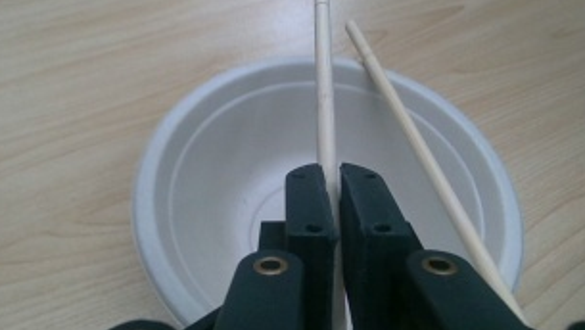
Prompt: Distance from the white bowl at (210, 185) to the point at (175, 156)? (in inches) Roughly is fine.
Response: 1 inch.

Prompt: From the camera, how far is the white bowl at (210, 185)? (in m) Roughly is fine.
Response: 0.17 meters.

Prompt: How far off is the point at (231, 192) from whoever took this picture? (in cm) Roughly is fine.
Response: 18 centimeters.

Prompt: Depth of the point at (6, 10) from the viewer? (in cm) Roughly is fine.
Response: 26 centimeters.

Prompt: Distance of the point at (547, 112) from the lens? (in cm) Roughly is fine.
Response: 25 centimeters.

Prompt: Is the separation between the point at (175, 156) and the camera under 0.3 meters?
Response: Yep.

